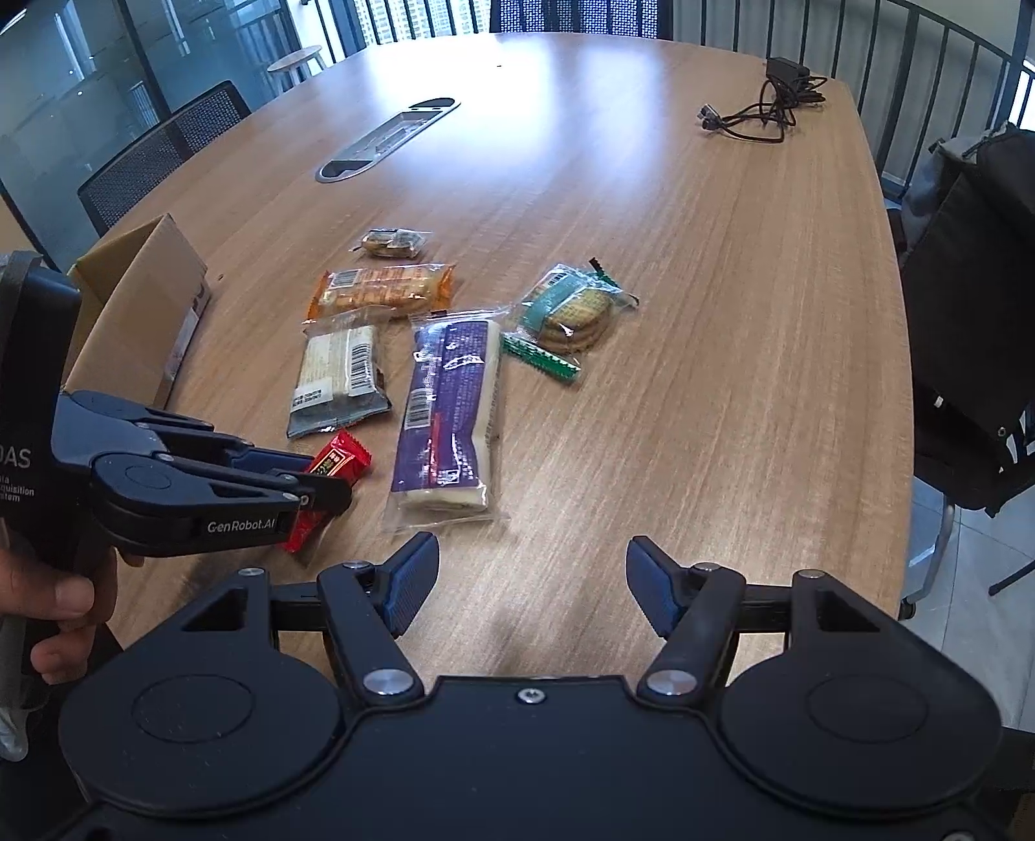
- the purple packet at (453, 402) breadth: 4.7 cm.
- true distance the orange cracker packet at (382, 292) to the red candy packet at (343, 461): 12.9 cm.
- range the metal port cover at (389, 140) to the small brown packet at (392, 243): 28.8 cm.
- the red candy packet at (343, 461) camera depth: 24.5 cm.
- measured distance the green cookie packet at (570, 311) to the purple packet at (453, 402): 9.3 cm.
